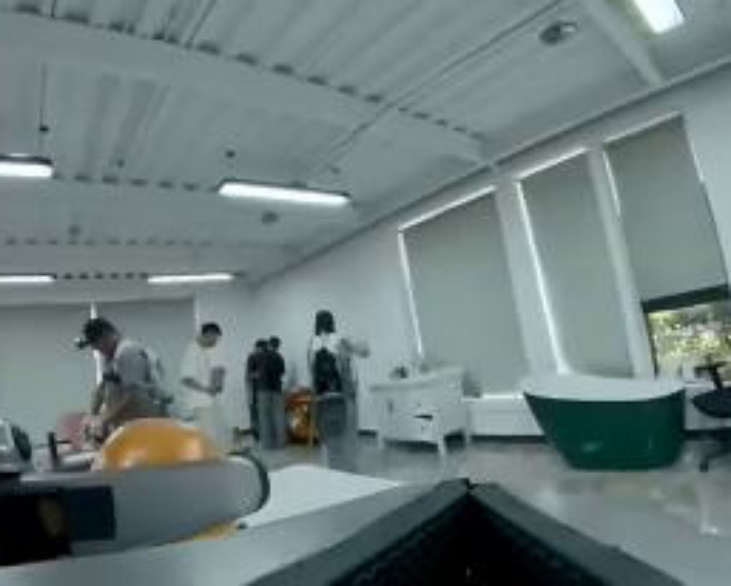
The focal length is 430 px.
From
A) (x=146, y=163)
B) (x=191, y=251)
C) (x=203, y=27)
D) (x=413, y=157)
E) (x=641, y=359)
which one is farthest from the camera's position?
(x=191, y=251)

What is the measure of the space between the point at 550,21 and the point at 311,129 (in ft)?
6.170

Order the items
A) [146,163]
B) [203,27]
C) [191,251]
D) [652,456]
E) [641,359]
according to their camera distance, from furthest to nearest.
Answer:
[191,251]
[146,163]
[641,359]
[652,456]
[203,27]

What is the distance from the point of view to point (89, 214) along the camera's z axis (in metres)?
4.163

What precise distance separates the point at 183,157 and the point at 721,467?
4.415m

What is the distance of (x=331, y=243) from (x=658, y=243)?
13.786 feet

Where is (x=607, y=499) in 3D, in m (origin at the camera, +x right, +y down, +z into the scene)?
(1.356, 1.244, 2.130)

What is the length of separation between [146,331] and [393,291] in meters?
3.429

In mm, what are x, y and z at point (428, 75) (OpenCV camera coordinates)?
(369, -1444, 2644)

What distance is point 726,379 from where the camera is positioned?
240.2cm

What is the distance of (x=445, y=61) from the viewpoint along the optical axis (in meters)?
2.494

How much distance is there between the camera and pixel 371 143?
3534 mm

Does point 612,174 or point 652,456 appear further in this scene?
point 612,174

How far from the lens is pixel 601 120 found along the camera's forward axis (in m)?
3.052

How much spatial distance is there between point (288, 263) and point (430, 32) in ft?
15.575

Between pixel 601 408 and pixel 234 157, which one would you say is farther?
pixel 234 157

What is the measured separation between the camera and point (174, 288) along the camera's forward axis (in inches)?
239.09

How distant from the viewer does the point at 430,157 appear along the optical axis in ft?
12.921

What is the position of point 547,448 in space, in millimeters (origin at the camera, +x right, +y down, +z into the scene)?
(1510, 1360, 3364)

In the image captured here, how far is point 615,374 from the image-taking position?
3.102 meters

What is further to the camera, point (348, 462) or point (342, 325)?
point (342, 325)

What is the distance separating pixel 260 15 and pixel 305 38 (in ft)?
0.987

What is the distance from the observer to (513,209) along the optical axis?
378.7 centimetres
